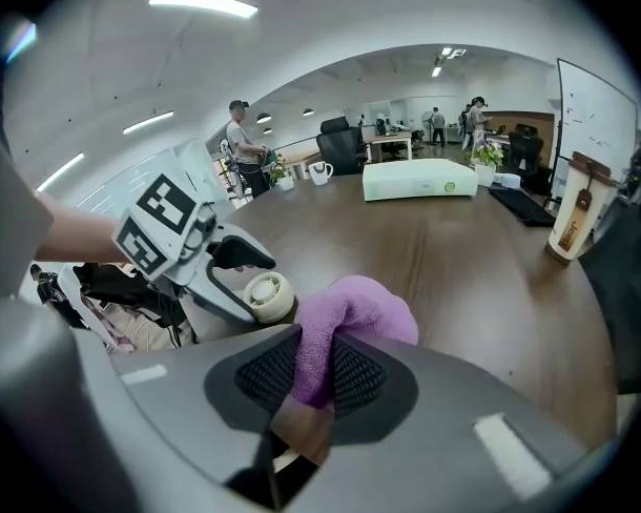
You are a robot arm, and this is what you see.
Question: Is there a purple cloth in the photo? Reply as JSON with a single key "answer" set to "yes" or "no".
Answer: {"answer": "yes"}

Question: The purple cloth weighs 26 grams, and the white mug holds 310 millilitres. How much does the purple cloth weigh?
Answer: 26 grams

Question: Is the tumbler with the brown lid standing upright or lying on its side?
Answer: The tumbler is standing upright.

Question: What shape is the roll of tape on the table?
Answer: The roll of tape is round, like a ring.

Question: distance the surface at (x=416, y=200) and the spot at (x=266, y=293)
Report lengths in centimeters. Spell it out.
Answer: forty-two centimetres

